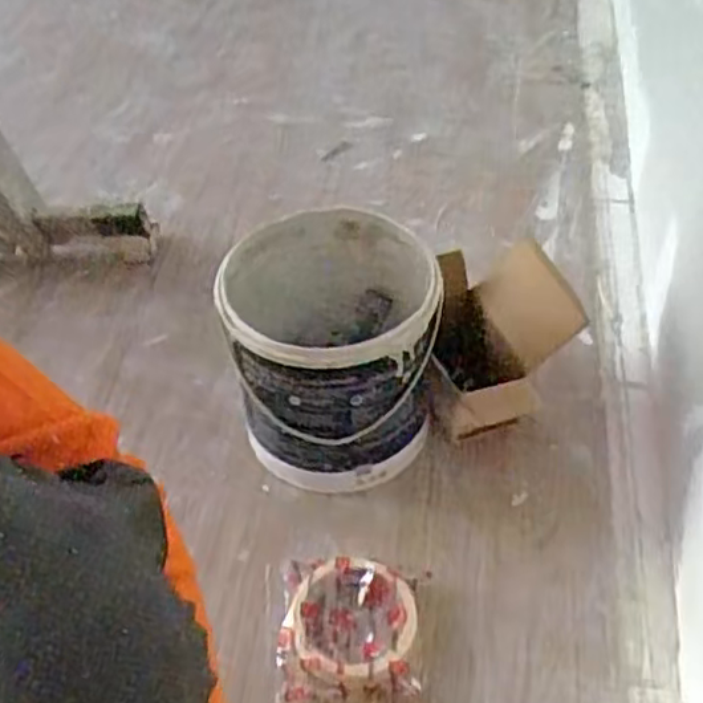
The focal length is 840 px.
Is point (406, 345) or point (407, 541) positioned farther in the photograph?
point (407, 541)

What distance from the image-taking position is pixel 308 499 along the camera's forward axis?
0.780 m

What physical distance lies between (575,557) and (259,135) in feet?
2.462

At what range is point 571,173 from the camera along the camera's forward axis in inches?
41.04

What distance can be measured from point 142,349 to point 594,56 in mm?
881

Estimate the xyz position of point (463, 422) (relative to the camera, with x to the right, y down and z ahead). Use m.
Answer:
(0.104, 0.066, 0.785)

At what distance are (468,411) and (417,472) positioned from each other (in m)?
0.077

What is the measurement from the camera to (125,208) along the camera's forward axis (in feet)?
3.094

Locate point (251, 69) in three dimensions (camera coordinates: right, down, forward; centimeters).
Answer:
(-15.9, -44.6, 131.9)

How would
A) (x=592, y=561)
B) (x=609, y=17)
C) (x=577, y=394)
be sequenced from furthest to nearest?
(x=609, y=17) → (x=577, y=394) → (x=592, y=561)

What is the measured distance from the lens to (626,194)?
3.623 ft

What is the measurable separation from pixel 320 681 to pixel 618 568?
27.6 cm

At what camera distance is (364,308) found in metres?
0.815

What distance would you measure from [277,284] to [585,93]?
65.9 centimetres

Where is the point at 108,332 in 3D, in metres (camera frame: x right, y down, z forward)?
(-0.268, -0.021, 0.915)

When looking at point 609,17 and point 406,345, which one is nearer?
point 406,345

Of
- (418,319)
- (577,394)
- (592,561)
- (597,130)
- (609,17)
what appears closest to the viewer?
(418,319)

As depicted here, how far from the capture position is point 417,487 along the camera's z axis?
30.90 inches

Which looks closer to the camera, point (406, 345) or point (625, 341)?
point (406, 345)

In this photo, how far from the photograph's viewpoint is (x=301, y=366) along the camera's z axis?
646 millimetres

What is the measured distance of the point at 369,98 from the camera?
4.311ft

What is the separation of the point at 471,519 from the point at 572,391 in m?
0.178

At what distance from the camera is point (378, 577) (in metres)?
0.687
